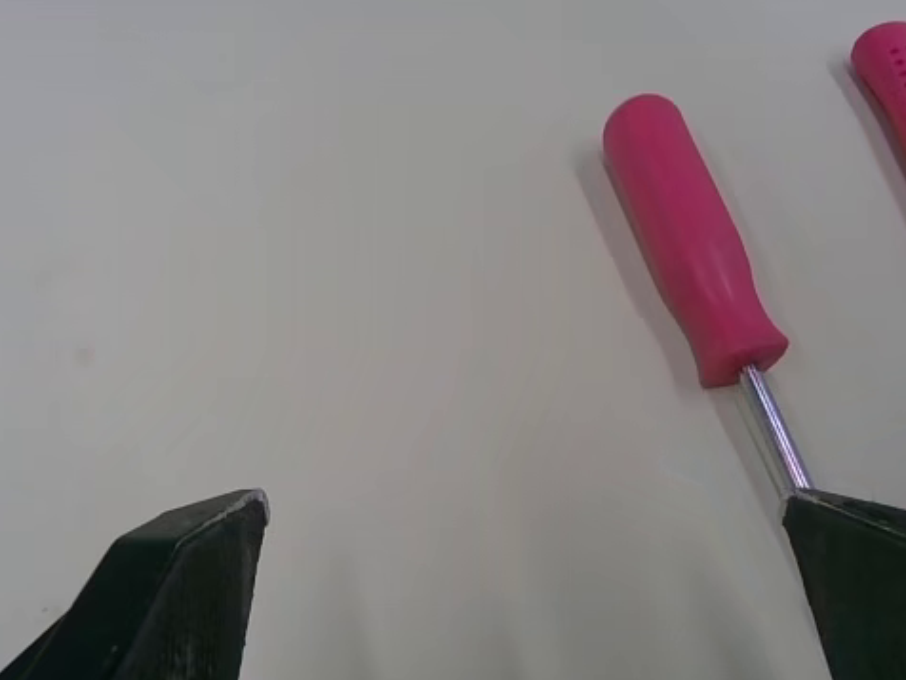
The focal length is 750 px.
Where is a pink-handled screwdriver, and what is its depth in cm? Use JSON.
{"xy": [695, 254], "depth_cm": 18.8}
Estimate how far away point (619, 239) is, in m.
0.20
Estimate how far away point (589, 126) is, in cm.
22.3
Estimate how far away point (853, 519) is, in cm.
8.5
